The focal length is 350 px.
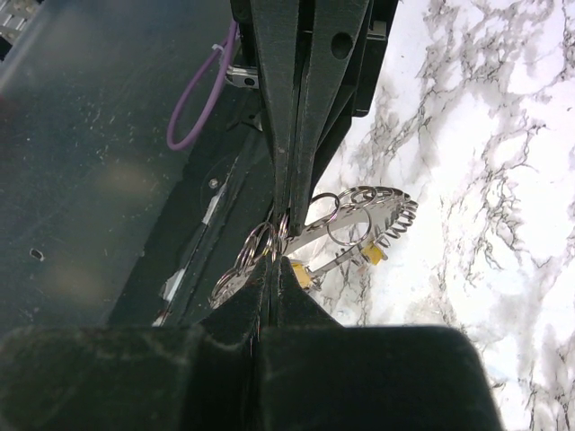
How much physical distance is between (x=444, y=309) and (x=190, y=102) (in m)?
0.394

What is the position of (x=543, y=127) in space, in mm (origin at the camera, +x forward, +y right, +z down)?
(383, 278, -98)

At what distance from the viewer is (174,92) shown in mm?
478

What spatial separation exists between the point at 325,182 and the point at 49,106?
424 millimetres

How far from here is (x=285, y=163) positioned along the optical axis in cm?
15.0

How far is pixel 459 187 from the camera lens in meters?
0.380

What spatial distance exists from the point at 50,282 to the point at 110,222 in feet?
0.332

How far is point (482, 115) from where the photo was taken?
399mm

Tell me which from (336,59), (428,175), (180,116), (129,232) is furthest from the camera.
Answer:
(180,116)

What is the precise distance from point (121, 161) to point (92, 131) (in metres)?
0.073

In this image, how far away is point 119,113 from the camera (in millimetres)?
484

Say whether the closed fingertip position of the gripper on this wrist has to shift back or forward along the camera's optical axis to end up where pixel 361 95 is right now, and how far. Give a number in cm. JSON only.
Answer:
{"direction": "forward", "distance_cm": 3.6}

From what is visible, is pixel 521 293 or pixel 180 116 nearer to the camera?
pixel 521 293

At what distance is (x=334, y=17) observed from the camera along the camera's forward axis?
0.130 m

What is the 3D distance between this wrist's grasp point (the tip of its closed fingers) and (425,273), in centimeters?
25.9

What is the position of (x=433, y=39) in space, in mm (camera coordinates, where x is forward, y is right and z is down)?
(438, 180, -223)

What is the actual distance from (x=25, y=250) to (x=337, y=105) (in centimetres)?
46.9

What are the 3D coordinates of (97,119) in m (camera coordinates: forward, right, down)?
(0.488, -0.269, -0.136)

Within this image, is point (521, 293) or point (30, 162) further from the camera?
point (30, 162)

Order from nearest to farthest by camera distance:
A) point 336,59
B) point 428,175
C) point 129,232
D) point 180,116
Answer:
point 336,59 < point 428,175 < point 129,232 < point 180,116

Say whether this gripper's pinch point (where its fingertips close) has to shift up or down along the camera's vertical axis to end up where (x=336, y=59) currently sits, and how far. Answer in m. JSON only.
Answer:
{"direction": "up", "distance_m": 0.081}

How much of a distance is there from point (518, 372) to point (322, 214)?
0.791 feet

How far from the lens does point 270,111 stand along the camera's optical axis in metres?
0.146

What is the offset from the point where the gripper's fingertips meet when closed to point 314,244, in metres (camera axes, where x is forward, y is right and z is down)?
(0.240, 0.033, 0.010)

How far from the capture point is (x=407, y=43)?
443mm

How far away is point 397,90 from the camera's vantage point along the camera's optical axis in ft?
1.398

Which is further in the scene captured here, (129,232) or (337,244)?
(129,232)
